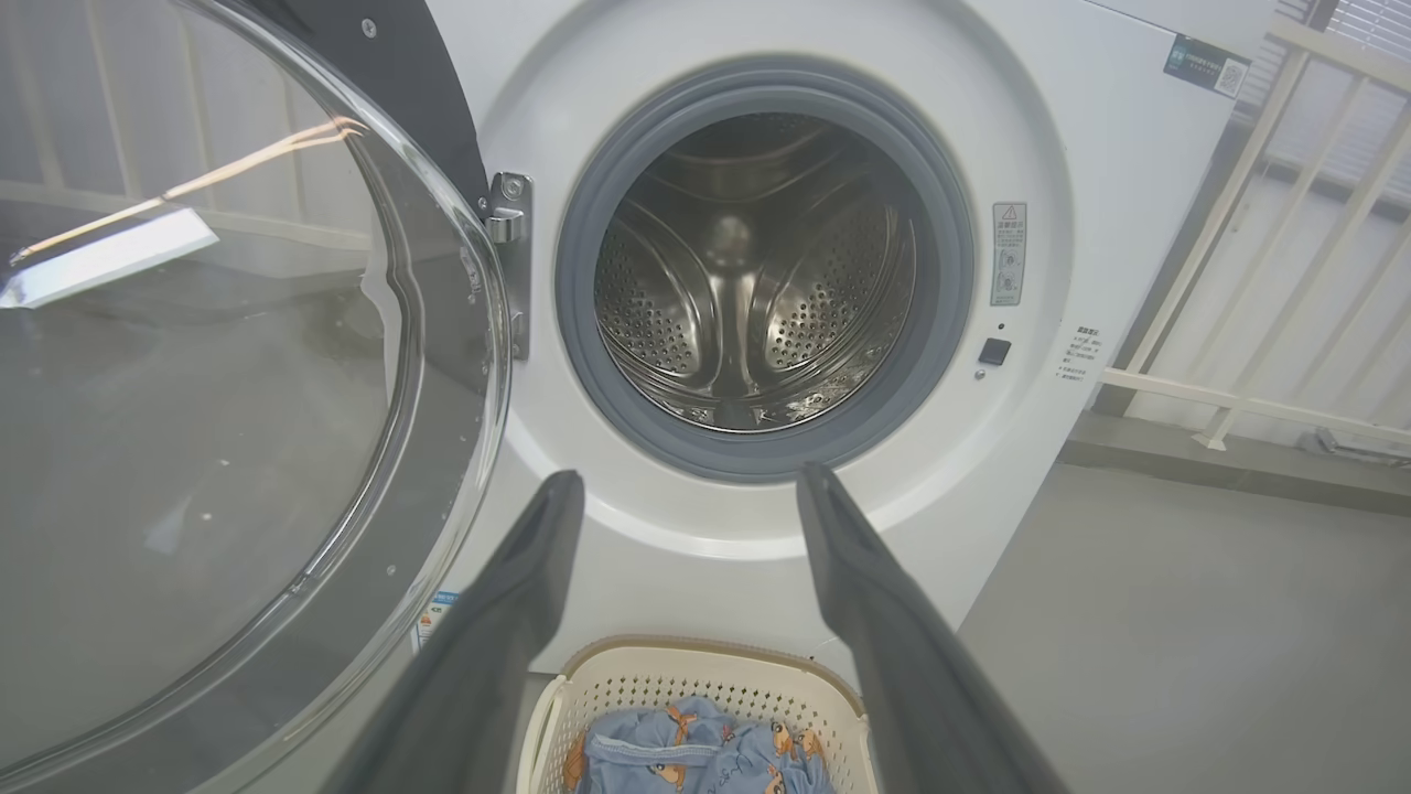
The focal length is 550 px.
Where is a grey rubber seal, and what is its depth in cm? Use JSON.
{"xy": [772, 84], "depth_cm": 34.7}
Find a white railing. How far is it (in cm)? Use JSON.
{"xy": [1247, 395], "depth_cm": 123.0}
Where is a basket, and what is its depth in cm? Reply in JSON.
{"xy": [629, 674], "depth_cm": 51.2}
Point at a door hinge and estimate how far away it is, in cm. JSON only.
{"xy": [512, 189], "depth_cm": 36.4}
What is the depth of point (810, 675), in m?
0.51
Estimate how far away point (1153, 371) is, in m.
1.28
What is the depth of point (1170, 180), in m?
0.37
